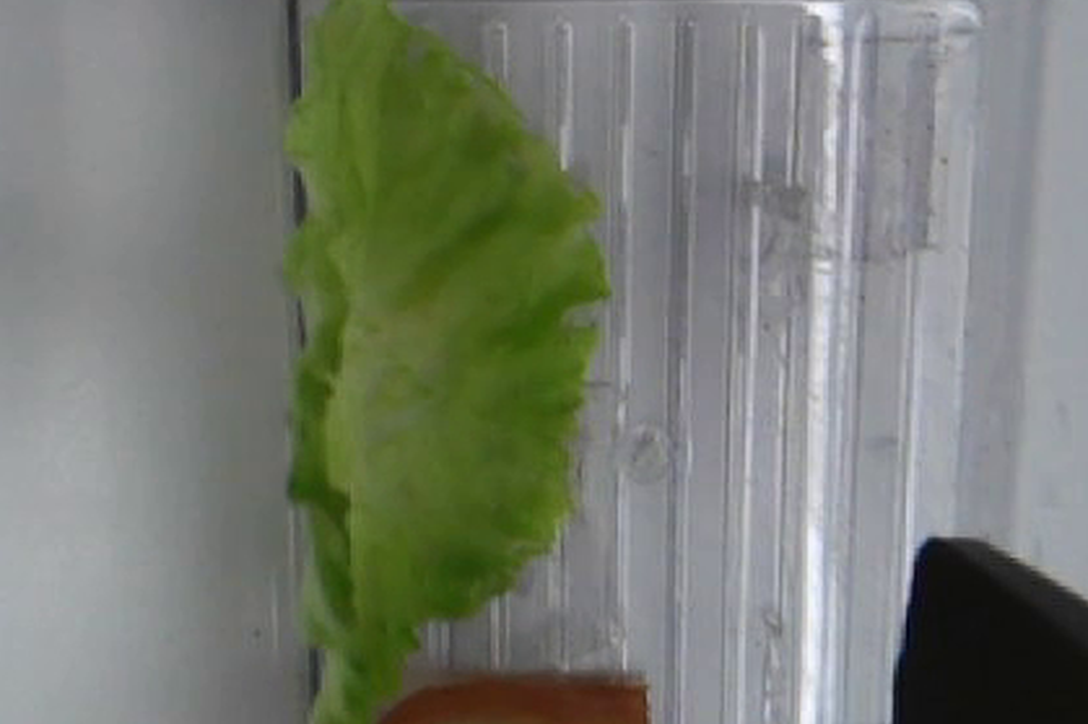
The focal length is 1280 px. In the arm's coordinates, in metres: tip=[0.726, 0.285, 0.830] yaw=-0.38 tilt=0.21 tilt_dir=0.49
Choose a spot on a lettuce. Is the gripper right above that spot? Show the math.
Lettuce: at (445, 260)
Where the gripper would land: (310, 366)
Offset right in the image ≈ 0.021 m
Offset up in the image ≈ 0.019 m
Image right, in the arm's axes = (cos(yaw), sin(yaw)) = (cos(-0.38), sin(-0.38)) = (0.929, -0.371)
Image up, in the arm's axes = (-sin(yaw), cos(yaw)) = (0.371, 0.929)
Move = offset right · image right + offset up · image up = 0.021 · (0.929, -0.371) + 0.019 · (0.371, 0.929) = (0.027, 0.010) m
New position = tip + move = (0.726, 0.285) + (0.027, 0.010) = (0.753, 0.295) m
Length of the move = √(0.027² + 0.010²) = 0.029 m
Lined up (within 0.02 m)? 0.029 ≥ 0.02, so no
